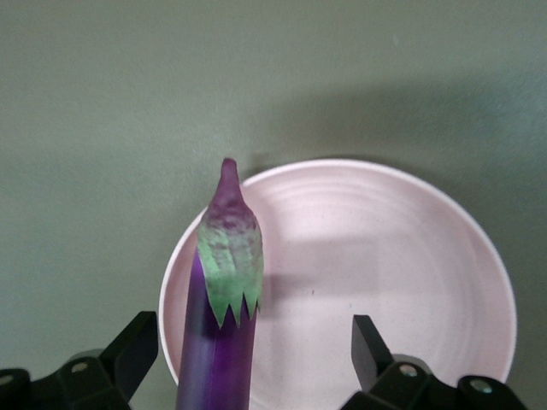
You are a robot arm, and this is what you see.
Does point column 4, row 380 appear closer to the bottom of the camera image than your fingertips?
Yes.
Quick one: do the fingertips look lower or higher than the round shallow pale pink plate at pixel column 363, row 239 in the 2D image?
Lower.
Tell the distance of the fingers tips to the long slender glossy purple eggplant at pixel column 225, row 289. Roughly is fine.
Approximately 3 centimeters.
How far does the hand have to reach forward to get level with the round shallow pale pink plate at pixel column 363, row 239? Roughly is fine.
Approximately 4 centimeters.
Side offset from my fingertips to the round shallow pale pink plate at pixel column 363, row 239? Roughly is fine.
Right: 6 centimeters.
